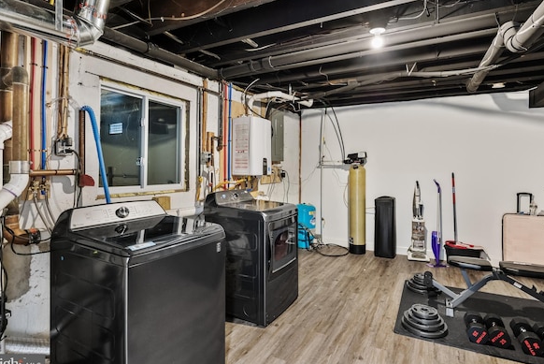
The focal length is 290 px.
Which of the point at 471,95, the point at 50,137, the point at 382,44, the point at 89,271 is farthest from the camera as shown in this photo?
the point at 471,95

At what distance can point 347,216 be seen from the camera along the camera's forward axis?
531 cm

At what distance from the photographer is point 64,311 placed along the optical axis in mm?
1678

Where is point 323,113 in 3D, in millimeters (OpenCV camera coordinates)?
(972, -1277, 5417)

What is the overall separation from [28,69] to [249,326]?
8.61 ft

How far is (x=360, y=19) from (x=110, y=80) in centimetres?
222

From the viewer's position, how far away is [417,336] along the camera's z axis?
98.9 inches

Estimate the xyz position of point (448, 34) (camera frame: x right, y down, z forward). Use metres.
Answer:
(1.45, -1.21, 2.34)

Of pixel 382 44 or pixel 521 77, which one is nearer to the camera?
pixel 382 44

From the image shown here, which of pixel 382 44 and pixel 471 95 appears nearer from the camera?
pixel 382 44

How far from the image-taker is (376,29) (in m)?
2.31

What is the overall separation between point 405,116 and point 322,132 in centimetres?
143

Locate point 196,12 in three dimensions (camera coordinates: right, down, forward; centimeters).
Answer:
(-58, -131, 226)

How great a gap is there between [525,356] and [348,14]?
2925 mm

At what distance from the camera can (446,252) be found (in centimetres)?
420

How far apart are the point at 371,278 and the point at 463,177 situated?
2.19m

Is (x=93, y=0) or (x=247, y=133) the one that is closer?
(x=93, y=0)

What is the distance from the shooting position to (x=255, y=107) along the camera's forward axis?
4467mm

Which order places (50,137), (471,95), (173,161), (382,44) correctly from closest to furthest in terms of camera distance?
(50,137), (382,44), (173,161), (471,95)

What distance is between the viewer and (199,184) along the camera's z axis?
348 centimetres

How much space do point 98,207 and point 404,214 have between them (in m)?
4.46

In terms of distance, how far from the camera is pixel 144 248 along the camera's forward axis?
4.88ft

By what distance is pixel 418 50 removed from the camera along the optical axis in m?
2.95
